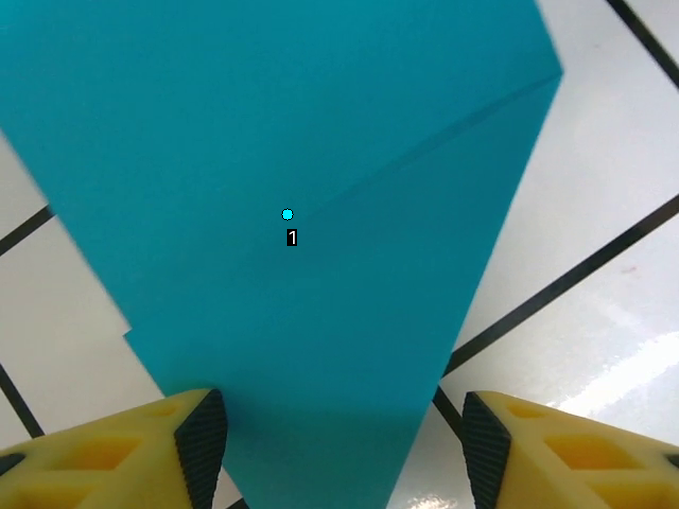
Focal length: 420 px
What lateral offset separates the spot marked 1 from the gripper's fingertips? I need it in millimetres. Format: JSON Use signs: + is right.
{"right_mm": -15}
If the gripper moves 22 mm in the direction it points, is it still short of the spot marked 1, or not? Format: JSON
{"estimate": true}
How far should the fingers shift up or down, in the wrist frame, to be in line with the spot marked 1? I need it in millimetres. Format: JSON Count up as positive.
{"up_mm": 32}
